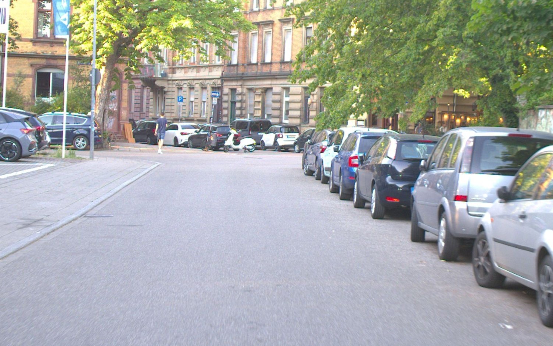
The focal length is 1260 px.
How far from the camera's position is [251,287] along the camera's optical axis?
11.7 m

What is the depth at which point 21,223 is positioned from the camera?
1808cm

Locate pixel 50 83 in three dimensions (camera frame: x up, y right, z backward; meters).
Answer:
(5.08, -12.93, -71.58)

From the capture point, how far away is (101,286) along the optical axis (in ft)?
38.1

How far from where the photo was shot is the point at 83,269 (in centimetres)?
1298

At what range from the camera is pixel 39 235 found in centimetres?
1649

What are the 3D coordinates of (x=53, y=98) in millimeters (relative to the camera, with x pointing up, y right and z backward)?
(3662, -10995, -61891)

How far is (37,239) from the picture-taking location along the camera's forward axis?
16.2m

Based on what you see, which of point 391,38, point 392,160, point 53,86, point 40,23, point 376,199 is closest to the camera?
point 392,160

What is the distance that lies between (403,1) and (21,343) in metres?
26.8

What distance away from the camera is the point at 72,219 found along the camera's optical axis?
19.6 metres

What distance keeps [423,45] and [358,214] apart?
9970 mm

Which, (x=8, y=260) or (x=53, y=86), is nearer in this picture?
(x=8, y=260)

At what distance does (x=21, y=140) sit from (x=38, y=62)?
102ft

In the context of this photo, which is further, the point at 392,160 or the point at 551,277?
the point at 392,160

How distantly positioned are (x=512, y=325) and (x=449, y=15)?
21.2 m

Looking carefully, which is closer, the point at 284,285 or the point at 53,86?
the point at 284,285

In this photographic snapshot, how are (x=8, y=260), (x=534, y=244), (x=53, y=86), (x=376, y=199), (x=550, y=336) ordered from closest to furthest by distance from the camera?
(x=550, y=336) < (x=534, y=244) < (x=8, y=260) < (x=376, y=199) < (x=53, y=86)

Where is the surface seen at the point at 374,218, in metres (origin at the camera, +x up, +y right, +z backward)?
(-0.79, 1.70, -21.89)

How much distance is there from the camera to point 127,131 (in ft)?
197

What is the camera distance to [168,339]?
8.72m

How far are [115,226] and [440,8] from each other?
16.5m

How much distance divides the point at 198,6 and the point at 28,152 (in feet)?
65.9
